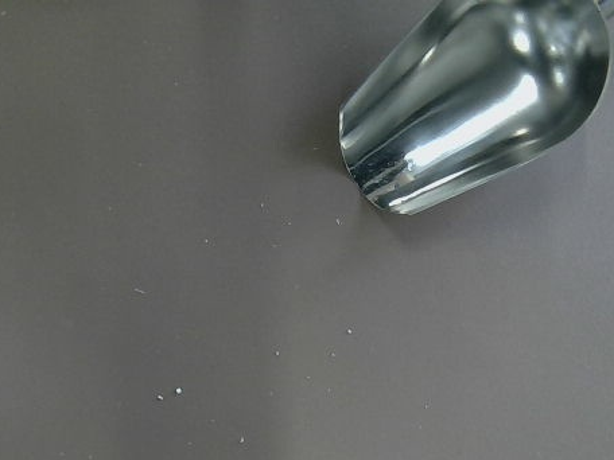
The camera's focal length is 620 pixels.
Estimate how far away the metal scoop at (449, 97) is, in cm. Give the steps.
True span ≈ 15.0 cm
Edge pixels: (341, 150), (605, 22)
Span in pixels = √((605 - 341)² + (150 - 22)²) = 293 px
Depth = focal length · true span / span in pixels = 620 · 15.0 / 293 = 31.7 cm
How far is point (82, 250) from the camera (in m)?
0.355
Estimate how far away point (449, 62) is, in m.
0.331
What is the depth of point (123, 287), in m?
0.355
